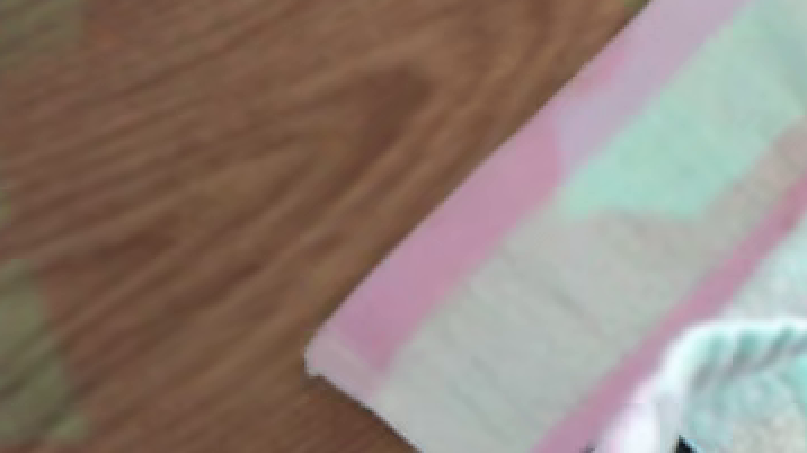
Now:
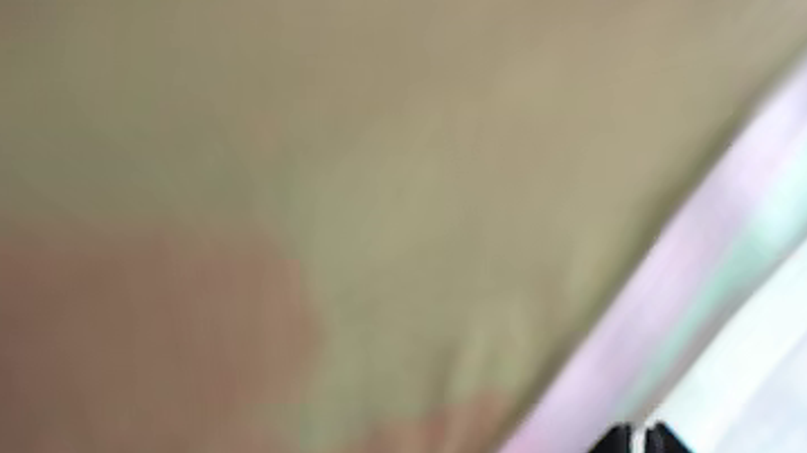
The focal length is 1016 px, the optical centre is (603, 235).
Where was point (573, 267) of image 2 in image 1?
out of view
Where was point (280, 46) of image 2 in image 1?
out of view
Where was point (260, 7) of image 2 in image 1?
out of view
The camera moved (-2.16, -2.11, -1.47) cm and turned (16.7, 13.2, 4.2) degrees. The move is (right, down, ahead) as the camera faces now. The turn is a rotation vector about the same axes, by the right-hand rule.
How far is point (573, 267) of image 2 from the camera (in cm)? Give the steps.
Match in image 1: out of view, so can't triangulate
Estimated depth ≈ 21.6 cm
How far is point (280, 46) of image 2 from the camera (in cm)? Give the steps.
Match in image 1: out of view, so can't triangulate
Estimated depth ≈ 21.6 cm
